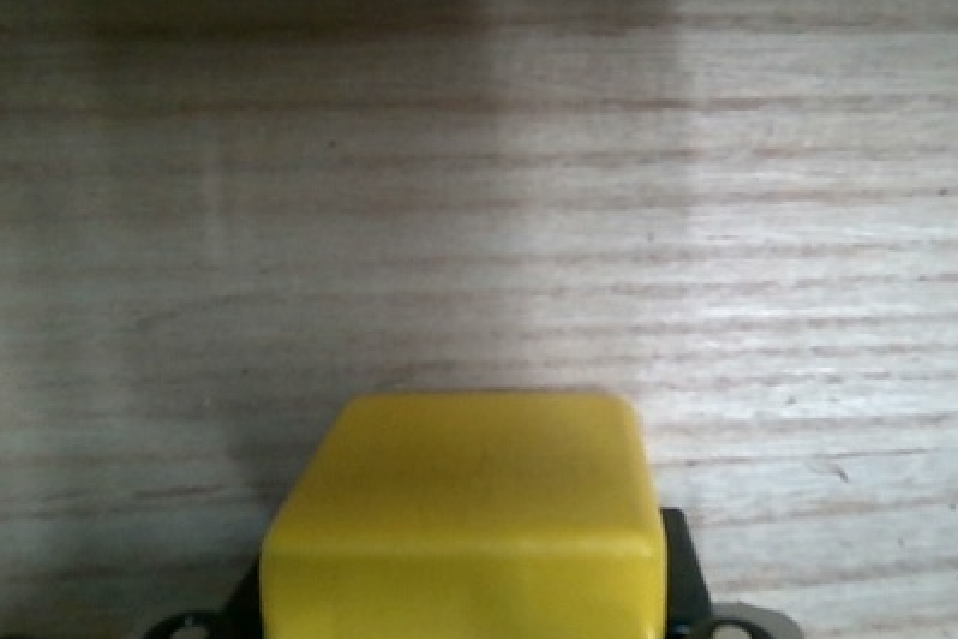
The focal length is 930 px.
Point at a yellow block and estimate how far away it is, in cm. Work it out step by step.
Position in the image: (464, 563)
Edge pixels: (262, 593), (663, 593)
Span in pixels = 663 − 262 = 401 px
True span ≈ 4.8 cm
Depth = focal length × true span / span in pixels = 930 × 4.8 / 401 = 11.1 cm
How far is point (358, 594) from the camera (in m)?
0.110
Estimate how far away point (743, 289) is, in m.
0.162
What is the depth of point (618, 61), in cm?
15.5
